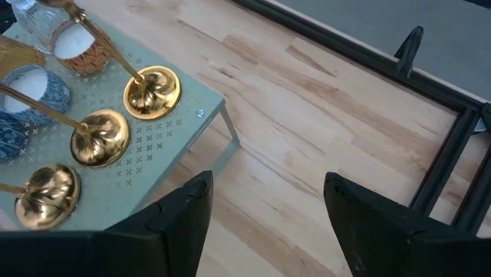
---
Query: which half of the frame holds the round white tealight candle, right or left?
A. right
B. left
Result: B
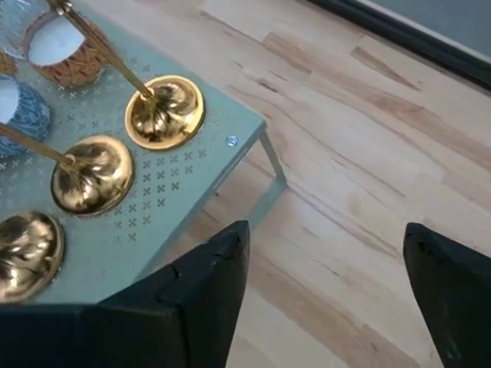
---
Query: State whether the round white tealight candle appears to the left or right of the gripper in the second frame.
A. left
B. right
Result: A
